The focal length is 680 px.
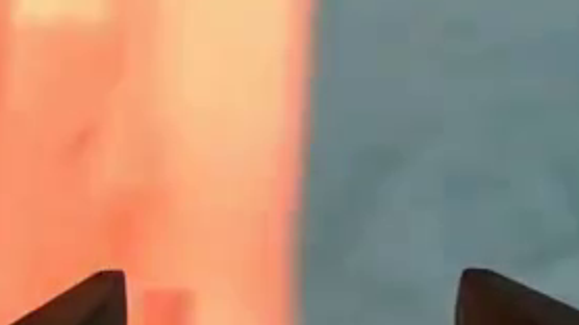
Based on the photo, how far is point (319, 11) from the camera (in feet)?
0.929

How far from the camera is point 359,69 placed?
0.922 feet

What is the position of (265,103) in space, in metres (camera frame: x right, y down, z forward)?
(-0.010, -0.024, 0.280)

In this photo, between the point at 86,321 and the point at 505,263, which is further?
the point at 505,263

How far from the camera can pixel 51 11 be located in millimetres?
283

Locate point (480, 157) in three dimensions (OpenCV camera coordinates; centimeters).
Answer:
(7.6, -0.2, 27.8)

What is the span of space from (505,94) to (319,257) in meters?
0.100

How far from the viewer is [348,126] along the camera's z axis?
27.9 cm

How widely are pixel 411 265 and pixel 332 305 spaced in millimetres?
36

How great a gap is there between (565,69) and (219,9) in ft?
0.469

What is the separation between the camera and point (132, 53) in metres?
0.282

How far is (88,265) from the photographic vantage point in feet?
0.899

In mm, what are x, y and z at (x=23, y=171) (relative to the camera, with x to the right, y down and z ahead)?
(-112, 4, 277)

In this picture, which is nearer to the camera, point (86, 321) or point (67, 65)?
point (86, 321)

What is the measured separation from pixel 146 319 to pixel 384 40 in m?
0.151

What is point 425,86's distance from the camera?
0.920ft

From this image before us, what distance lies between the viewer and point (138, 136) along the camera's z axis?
0.279 meters

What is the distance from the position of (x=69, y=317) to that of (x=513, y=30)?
24.4 centimetres

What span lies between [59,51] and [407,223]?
162 mm

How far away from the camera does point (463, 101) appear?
0.918ft
